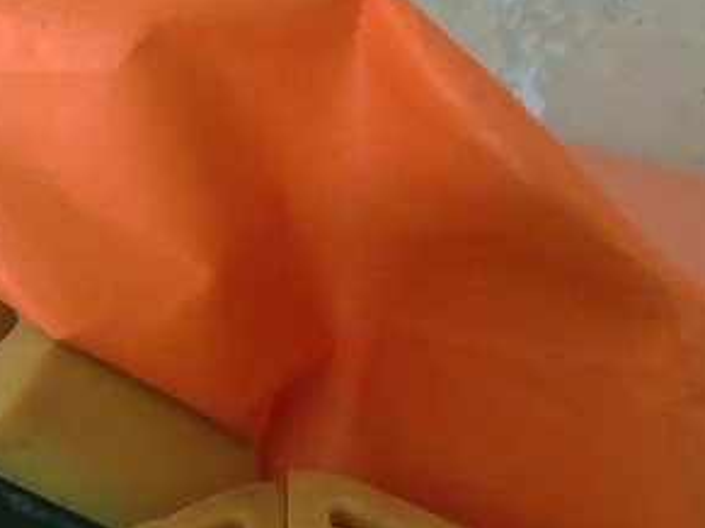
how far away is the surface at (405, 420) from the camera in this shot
Approximately 9.3 cm.

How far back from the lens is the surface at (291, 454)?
That's 9.8 cm.

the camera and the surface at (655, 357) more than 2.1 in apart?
Yep.

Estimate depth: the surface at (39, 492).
Estimated at 7.9 cm.

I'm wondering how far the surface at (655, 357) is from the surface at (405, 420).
They're about 2.4 cm apart.

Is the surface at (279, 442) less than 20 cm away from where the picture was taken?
Yep.

